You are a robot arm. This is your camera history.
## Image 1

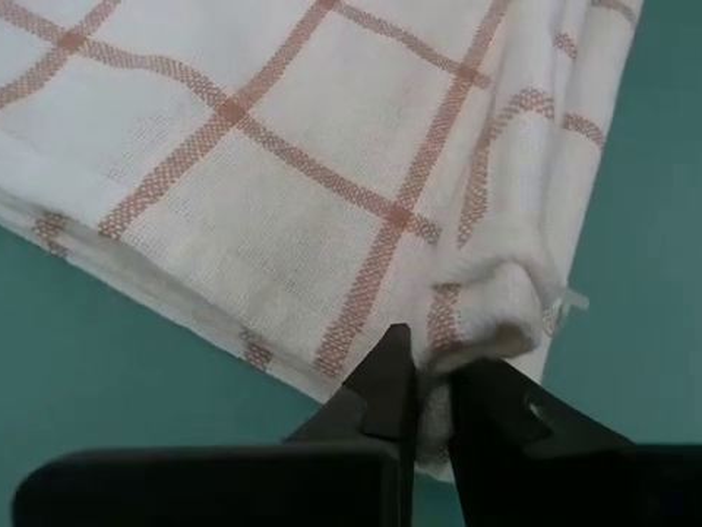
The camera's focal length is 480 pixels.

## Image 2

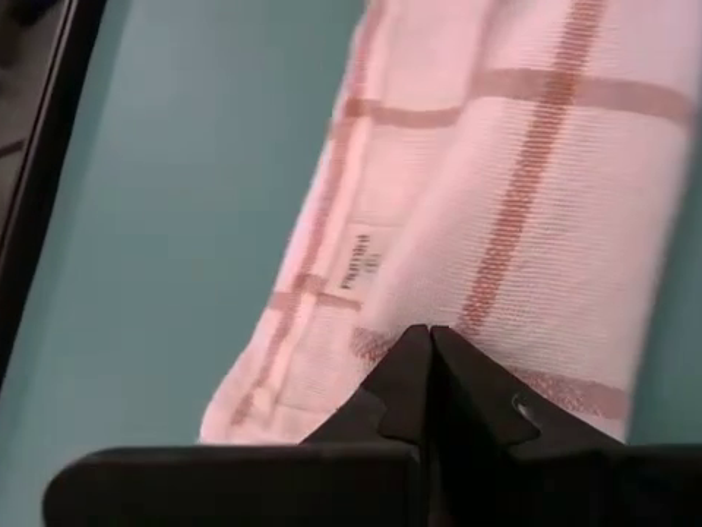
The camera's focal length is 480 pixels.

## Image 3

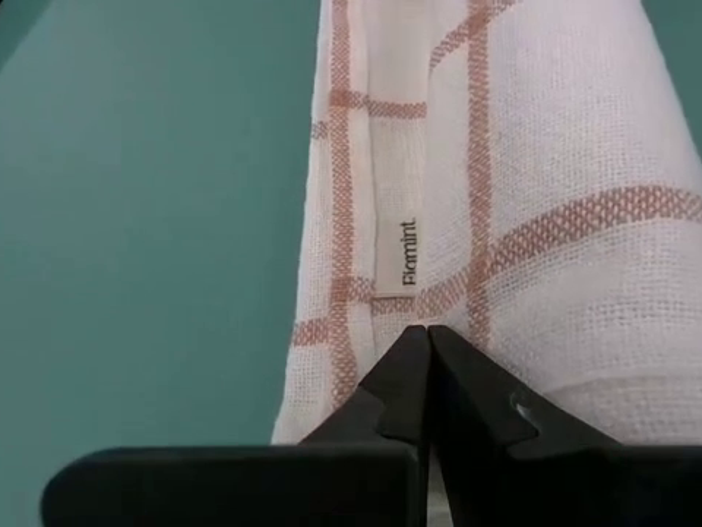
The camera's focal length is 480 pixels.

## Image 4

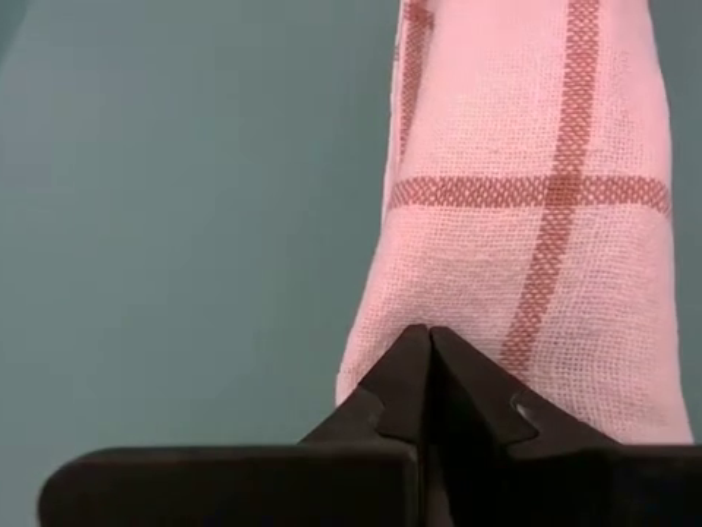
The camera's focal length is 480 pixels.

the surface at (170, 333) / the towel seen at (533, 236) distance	12.8 cm
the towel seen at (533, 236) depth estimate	10.5 cm
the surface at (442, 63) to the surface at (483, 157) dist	3.3 cm
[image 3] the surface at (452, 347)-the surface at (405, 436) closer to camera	The surface at (405, 436)
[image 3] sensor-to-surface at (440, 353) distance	8.9 cm
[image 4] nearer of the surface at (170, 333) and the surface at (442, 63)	The surface at (442, 63)
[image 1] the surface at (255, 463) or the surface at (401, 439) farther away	The surface at (401, 439)
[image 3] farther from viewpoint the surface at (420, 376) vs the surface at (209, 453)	The surface at (420, 376)
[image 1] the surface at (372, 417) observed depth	6.5 cm
